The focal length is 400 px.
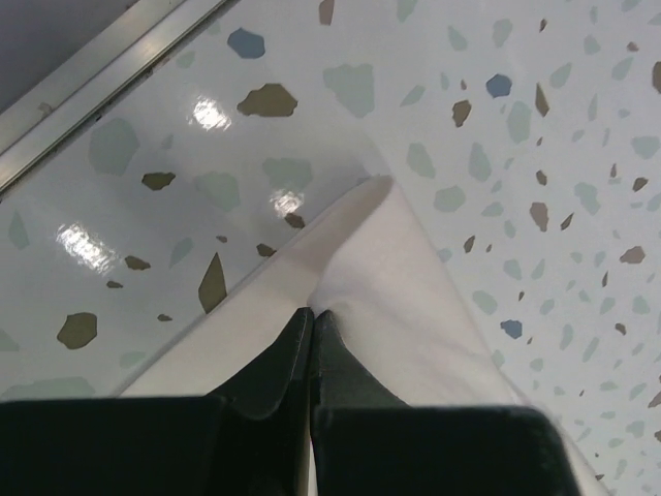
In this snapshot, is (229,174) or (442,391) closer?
(229,174)

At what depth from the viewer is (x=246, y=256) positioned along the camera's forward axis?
194 millimetres

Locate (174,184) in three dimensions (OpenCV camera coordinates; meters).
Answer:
(-0.072, -0.030, 0.178)

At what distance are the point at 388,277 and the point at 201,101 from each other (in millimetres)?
123

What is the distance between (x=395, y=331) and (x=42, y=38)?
7.98 inches

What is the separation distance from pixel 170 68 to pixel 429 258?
0.509 feet

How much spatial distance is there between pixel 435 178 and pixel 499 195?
4.3cm

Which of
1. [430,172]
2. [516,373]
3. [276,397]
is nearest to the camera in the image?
[276,397]

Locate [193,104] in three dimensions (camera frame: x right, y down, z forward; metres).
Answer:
(-0.062, -0.063, 0.173)

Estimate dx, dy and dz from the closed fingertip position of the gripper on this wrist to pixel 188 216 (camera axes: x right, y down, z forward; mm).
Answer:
(-59, -40, 34)

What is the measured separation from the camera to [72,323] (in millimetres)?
178

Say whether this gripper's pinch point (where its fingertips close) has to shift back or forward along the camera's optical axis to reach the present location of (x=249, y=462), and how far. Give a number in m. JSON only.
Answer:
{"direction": "back", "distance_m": 0.100}

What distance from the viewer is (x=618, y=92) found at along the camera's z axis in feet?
0.78

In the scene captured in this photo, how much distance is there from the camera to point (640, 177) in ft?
0.84

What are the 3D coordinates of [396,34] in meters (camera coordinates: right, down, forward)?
(0.028, -0.104, 0.191)

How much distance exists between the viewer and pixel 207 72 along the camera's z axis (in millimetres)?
172

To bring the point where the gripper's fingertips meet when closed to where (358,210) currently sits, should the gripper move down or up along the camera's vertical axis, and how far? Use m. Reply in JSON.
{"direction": "up", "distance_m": 0.045}

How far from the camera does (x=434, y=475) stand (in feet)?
0.10

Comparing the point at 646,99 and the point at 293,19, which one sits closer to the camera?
the point at 293,19

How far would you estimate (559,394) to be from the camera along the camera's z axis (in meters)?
0.28

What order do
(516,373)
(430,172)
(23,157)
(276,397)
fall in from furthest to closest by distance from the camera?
(516,373), (430,172), (23,157), (276,397)

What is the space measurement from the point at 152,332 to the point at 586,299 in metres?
0.27

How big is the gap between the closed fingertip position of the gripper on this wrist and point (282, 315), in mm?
61

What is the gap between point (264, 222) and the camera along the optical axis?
0.634 feet

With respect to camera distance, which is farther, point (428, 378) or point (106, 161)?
point (428, 378)

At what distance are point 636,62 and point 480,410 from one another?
0.29 m

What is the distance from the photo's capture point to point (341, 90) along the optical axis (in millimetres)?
190
